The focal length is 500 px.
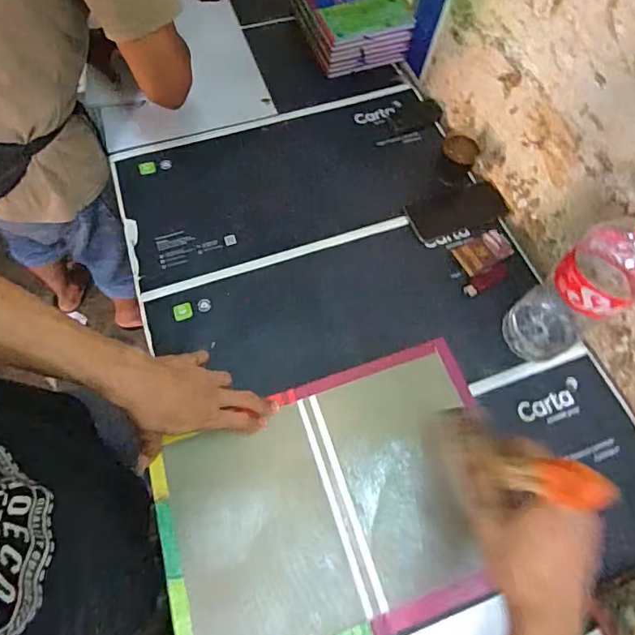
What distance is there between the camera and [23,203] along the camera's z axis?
759 mm

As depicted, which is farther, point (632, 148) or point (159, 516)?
point (632, 148)

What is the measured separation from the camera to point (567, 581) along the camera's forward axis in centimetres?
38.7

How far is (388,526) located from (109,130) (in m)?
0.803

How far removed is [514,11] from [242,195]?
0.521 meters

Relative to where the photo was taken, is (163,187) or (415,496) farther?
(163,187)

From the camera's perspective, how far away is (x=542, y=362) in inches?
30.66

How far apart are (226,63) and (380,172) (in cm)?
40.0

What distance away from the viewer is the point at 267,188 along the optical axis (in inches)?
34.36

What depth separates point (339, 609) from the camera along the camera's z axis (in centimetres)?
53.5

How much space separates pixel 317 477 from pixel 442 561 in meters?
0.142

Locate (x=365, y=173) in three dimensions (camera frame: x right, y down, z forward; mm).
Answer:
(88, -276, 898)

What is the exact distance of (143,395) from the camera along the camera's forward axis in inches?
18.51

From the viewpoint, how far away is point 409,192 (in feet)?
2.888

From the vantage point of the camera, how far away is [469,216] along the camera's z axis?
0.861m

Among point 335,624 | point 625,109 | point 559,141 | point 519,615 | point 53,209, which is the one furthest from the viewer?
point 53,209

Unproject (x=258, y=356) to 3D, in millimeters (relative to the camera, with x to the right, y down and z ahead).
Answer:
(-91, 48, 768)

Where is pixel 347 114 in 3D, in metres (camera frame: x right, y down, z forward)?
(0.060, -0.417, 0.951)

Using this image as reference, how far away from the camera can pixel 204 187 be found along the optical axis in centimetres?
85.7

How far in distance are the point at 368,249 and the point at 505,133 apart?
30.1cm

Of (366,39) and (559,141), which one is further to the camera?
(366,39)

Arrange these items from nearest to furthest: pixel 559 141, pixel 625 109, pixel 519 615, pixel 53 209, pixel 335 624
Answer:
pixel 519 615 → pixel 335 624 → pixel 625 109 → pixel 559 141 → pixel 53 209

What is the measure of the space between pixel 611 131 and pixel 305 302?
48.5cm
